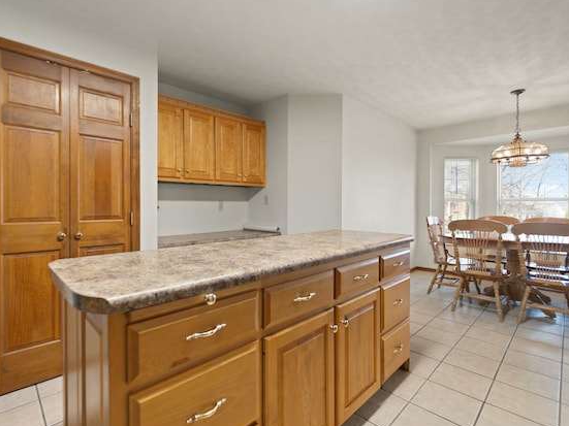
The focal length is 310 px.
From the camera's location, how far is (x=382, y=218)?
4.43 metres

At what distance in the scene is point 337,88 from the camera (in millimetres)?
3471

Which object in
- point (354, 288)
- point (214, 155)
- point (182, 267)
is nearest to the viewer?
point (182, 267)

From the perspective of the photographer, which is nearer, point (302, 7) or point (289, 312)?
point (289, 312)

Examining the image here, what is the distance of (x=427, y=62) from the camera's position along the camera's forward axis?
2.86m

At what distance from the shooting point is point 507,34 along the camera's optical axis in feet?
7.82

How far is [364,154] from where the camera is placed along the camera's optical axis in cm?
404

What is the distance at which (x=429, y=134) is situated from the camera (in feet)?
17.3

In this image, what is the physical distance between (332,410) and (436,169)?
16.5 feet

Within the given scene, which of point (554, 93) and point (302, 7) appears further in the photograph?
point (554, 93)

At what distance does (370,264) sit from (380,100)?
295 cm

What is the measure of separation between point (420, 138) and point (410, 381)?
4405mm

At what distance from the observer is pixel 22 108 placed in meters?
1.87

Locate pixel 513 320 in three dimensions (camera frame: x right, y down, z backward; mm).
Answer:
(2229, 1046, -3042)

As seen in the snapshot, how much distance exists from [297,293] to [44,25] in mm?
2325

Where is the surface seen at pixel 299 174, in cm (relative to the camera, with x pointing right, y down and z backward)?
(18, -46, -374)

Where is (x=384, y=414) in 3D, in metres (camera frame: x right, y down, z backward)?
(0.54, 1.08, -1.66)

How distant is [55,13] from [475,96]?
4.16m

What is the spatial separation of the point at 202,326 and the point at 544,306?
3.30 metres

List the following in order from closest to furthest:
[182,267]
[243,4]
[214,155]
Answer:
[182,267]
[243,4]
[214,155]

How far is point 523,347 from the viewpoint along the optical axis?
248cm

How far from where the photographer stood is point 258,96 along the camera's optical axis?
3.73 meters
